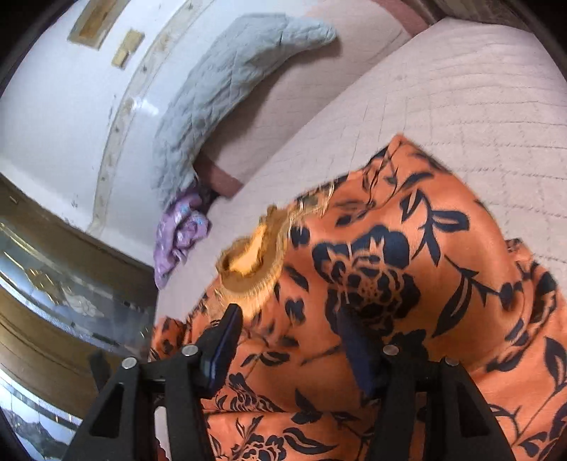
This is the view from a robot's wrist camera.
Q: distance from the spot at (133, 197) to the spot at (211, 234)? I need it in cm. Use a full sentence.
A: The actual distance between the spot at (133, 197) and the spot at (211, 234) is close to 73.3 centimetres.
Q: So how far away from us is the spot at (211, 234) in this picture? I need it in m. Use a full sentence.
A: The distance between the lens and the spot at (211, 234) is 0.548 metres.
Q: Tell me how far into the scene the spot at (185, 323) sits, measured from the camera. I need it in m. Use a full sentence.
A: The spot at (185, 323) lies at roughly 0.370 metres from the camera.
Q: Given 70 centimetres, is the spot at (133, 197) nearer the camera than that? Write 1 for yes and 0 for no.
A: 0
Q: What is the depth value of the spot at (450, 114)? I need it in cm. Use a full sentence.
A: Relative to the camera, the spot at (450, 114) sits at a depth of 14.5 centimetres.
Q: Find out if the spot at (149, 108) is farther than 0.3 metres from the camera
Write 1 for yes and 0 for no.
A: 1
